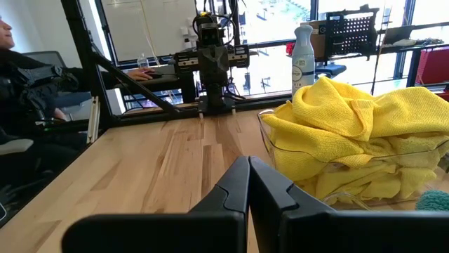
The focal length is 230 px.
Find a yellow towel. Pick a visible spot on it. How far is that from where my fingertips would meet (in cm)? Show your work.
Where the fingertips would meet: at (250, 166), depth: about 10.9 cm
Yellow towel: at (344, 126), depth: about 28.7 cm
Forward = object depth - fingertip depth = 28.7 - 10.9 = 17.8 cm
Right of the fingertips: about 13.6 cm
Down from the fingertips: about -2.0 cm
Straight-line distance = sqrt(forward^2 + right^2 + down^2) = sqrt(17.8^2 + 13.6^2 + (-2.0)^2) = 22.5 cm
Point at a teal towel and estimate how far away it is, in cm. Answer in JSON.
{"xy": [433, 199], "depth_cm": 15.0}
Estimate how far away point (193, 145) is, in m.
0.56
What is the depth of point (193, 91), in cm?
114.4
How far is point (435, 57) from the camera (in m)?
2.87
